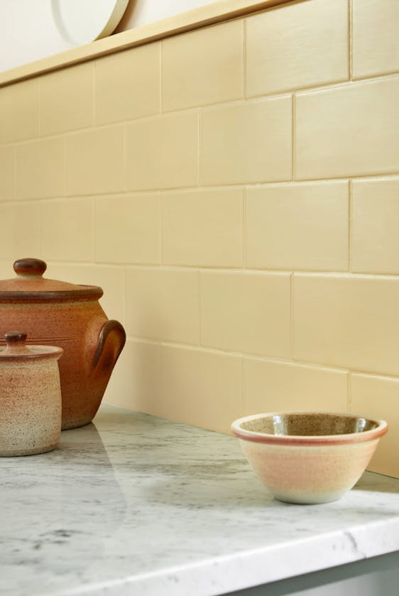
Question: What's the end-to-end length of the bowl rim located at (307, 438)? Reply in plain English.
Answer: Looks like 15 cm.

Question: Identify the one closer to the camera: the ceramic bowl located at (308, 453) or the single yellow tile located at (297, 226). Reply in plain English.
Answer: Pretty sure it's the ceramic bowl.

